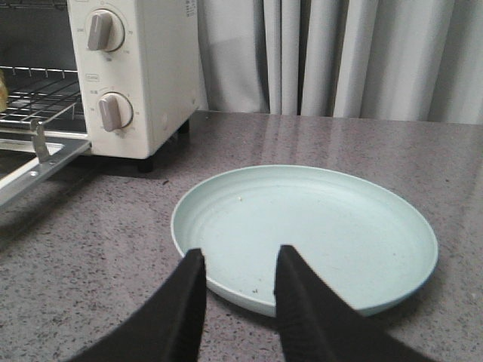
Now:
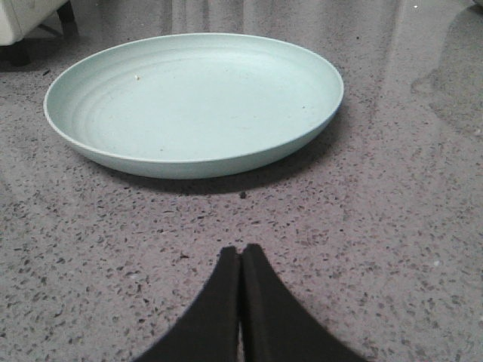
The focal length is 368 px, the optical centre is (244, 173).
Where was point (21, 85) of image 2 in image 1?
[145, 192]
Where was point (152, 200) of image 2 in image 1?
[250, 333]
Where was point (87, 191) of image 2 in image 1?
hidden
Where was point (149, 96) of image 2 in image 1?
[250, 219]
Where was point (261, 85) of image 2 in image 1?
[351, 223]
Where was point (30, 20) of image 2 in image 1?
[161, 139]
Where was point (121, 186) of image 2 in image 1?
[223, 312]
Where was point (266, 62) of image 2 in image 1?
[357, 200]
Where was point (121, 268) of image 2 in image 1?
out of view
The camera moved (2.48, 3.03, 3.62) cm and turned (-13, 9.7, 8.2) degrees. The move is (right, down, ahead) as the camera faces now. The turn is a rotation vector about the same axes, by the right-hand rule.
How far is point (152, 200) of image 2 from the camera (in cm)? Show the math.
Same point in image 1: (250, 333)
Lens distortion: small
With the camera's turn undone = (250, 333) rotated by (13, -9.7, -8.2) degrees = (205, 244)
Disparity in x = 205 - 152 = 53 px
Pixels from centre = 205 - 244 = -39 px
Depth = (focal length * move right - pixels from centre * move ahead) / disparity = (368 * 2.48 - (-39) * 3.62) / 53 = (912.64 - (-141.18)) / 53 = 1053.82 / 53 = 19.9 cm
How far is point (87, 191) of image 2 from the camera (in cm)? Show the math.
Same point in image 1: hidden, so can't triangulate
Depth ≈ 20.7 cm
